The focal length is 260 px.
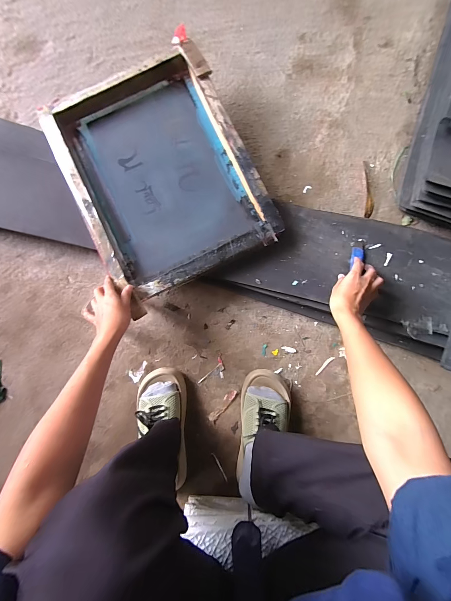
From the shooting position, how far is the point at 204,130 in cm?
57.3

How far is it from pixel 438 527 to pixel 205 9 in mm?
1042

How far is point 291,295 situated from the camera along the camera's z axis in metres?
0.54

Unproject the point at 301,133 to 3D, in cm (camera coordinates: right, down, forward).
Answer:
(18.4, -40.3, 63.6)

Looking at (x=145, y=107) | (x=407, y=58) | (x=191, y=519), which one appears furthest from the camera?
(x=407, y=58)

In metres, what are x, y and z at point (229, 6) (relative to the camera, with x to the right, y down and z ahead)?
(0.010, -0.749, 0.671)

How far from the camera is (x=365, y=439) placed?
0.29 metres

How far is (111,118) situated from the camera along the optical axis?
0.58 meters

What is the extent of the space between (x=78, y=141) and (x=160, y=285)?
379mm

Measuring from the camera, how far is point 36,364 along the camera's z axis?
1.954 feet

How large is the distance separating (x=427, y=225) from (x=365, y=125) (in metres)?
0.28

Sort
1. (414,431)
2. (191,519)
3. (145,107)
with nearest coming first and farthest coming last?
(414,431), (191,519), (145,107)

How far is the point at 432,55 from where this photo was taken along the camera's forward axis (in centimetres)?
63.9

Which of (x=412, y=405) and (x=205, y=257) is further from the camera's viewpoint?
(x=205, y=257)

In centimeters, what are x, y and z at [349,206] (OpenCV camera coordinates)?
(28.8, -21.8, 61.2)

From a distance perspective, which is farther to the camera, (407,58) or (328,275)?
(407,58)

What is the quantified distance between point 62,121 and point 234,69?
0.43 metres

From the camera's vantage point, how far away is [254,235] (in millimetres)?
517

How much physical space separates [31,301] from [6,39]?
2.203 feet

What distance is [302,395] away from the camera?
1.903 feet

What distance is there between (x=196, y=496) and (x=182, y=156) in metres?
0.73

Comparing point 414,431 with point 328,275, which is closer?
point 414,431

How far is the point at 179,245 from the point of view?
566 millimetres
